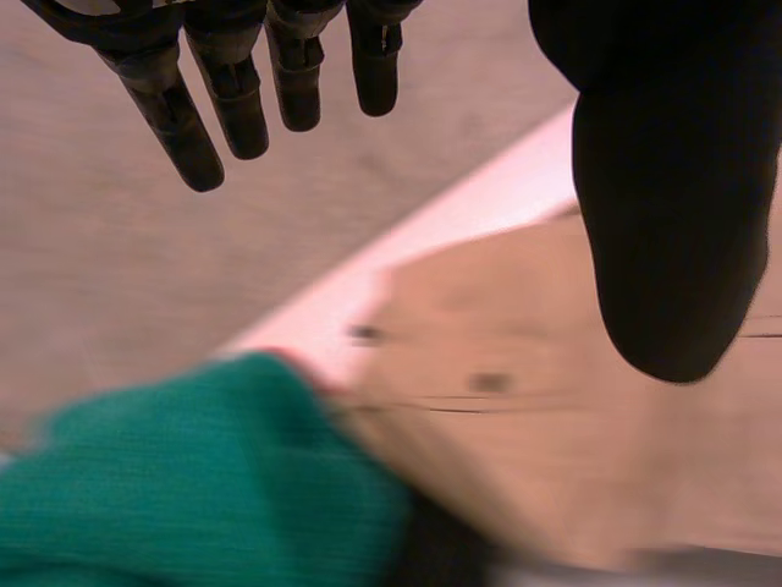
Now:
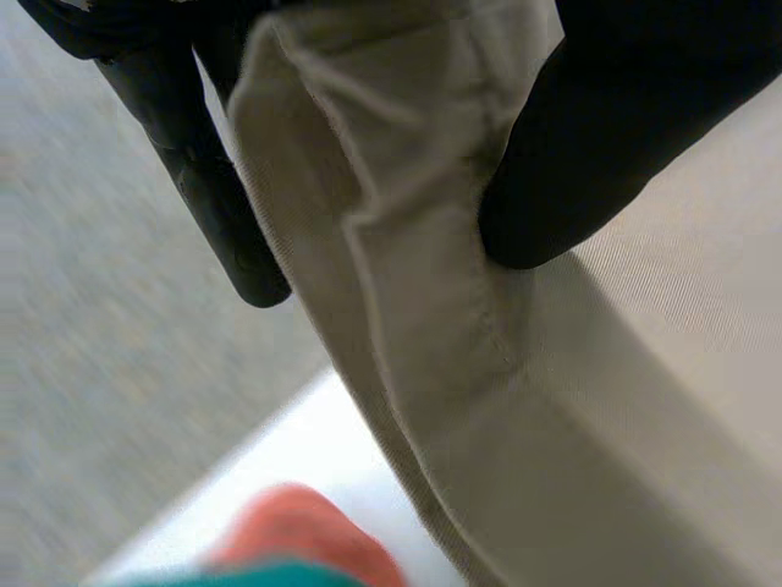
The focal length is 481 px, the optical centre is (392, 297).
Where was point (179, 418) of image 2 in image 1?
[178, 307]
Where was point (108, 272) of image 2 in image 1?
[120, 160]
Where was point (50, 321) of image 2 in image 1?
[65, 200]
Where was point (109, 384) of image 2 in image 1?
[116, 267]
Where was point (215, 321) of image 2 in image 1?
[217, 219]
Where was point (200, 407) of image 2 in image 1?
[199, 300]
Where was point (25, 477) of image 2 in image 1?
[37, 343]
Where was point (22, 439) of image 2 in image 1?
[36, 307]
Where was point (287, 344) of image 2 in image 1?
[284, 250]
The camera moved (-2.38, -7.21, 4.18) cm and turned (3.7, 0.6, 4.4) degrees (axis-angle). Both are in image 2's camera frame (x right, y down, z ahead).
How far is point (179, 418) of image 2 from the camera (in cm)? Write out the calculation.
Match in image 1: (178, 307)
Lens distortion: small
Without the rotation = (178, 307) rotated by (-3.7, -0.6, -4.4) degrees = (174, 355)
Disparity in y = 355 - 418 = -63 px
Pixels from centre = 355 - 297 = 58 px
Depth = (focal length * move down - pixels from centre * move ahead) / disparity = (481 * (-7.21) - 58 * 4.18) / (-63) = (-3468.01 - 242.44) / (-63) = -3710.45 / (-63) = 58.9 cm
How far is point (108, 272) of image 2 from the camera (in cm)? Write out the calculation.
Match in image 1: (120, 160)
Lens distortion: small
Without the rotation = (120, 160) rotated by (-3.7, -0.6, -4.4) degrees = (109, 213)
Disparity in y = 213 - 272 = -59 px
Pixels from centre = 213 - 297 = -84 px
Depth = (focal length * move down - pixels from centre * move ahead) / disparity = (481 * (-7.21) - (-84) * 4.18) / (-59) = (-3468.01 - (-351.12)) / (-59) = -3116.89 / (-59) = 52.8 cm
